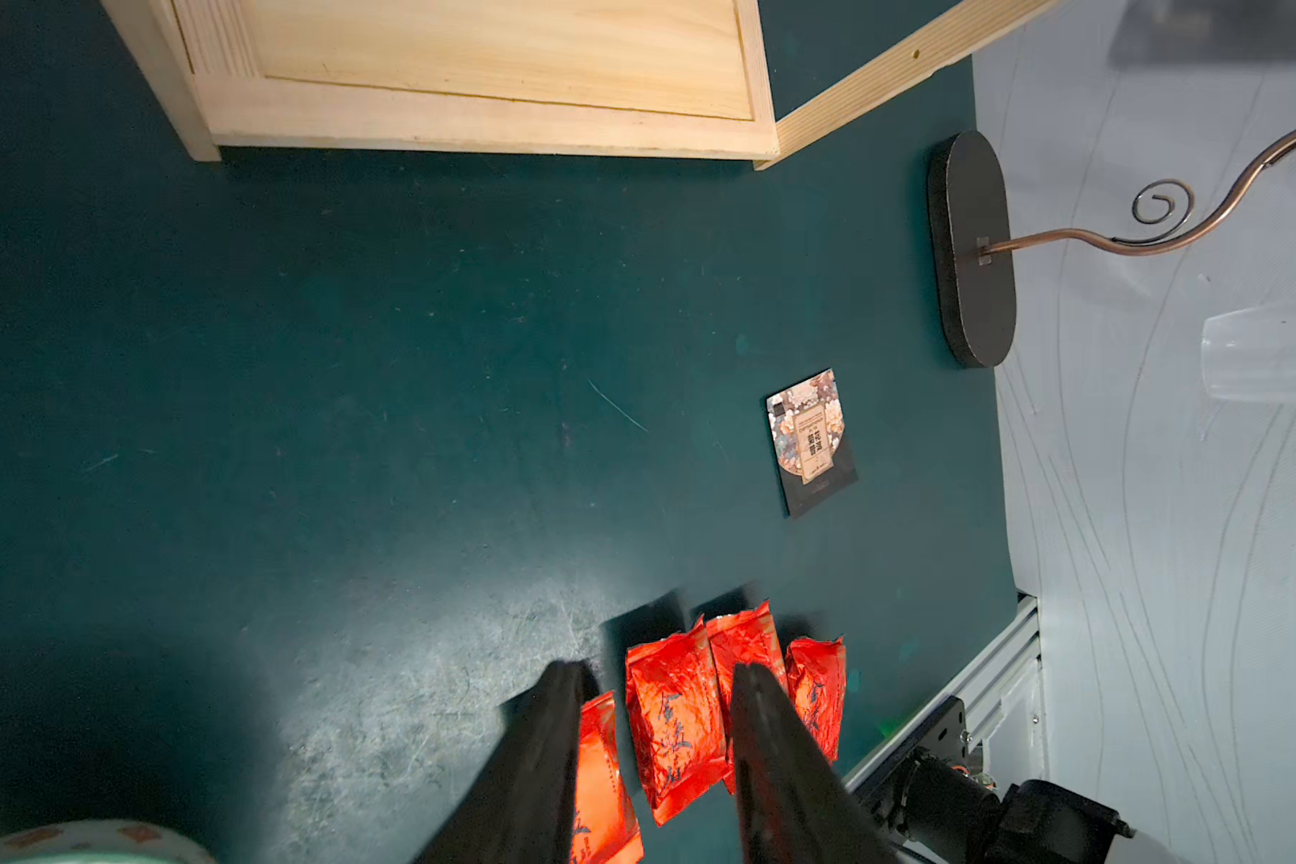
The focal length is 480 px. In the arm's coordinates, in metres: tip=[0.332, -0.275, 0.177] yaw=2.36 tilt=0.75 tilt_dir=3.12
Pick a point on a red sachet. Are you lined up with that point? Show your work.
Red sachet: pixel (674, 691)
Spot straight below the gripper: (466, 538)
Offset right in the image: about 0.104 m
Offset up in the image: about -0.087 m
Image right, in the arm's axes = (cos(yaw), sin(yaw)) = (cos(2.36), sin(2.36)) = (-0.710, 0.704)
Image up, in the arm's axes = (-sin(yaw), cos(yaw)) = (-0.704, -0.710)
Move = offset right * image right + offset up * image up = 0.104 * (-0.710, 0.704) + (-0.087) * (-0.704, -0.710) = (-0.013, 0.135) m
Target = tip + move = (0.332, -0.275) + (-0.013, 0.135) = (0.319, -0.140) m
Length of the move = sqrt((-0.013)^2 + 0.135^2) = 0.136 m
Lined up (within 0.02 m)? 0.136 >= 0.02, so no
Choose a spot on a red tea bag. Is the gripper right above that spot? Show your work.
Red tea bag: pixel (741, 634)
Spot straight below the gripper: (466, 538)
Offset right in the image: about 0.165 m
Offset up in the image: about -0.074 m
Image right, in the arm's axes = (cos(yaw), sin(yaw)) = (cos(2.36), sin(2.36)) = (-0.710, 0.704)
Image up, in the arm's axes = (-sin(yaw), cos(yaw)) = (-0.704, -0.710)
Move = offset right * image right + offset up * image up = 0.165 * (-0.710, 0.704) + (-0.074) * (-0.704, -0.710) = (-0.065, 0.169) m
Target = tip + move = (0.332, -0.275) + (-0.065, 0.169) = (0.267, -0.106) m
Length of the move = sqrt((-0.065)^2 + 0.169^2) = 0.181 m
Lined up (within 0.02 m)? 0.181 >= 0.02, so no
